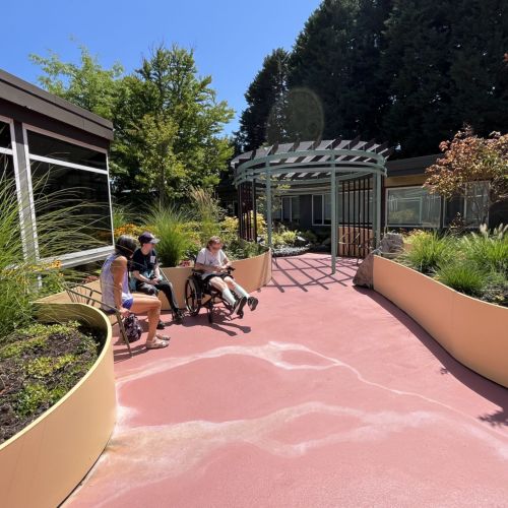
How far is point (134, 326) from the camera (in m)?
4.13
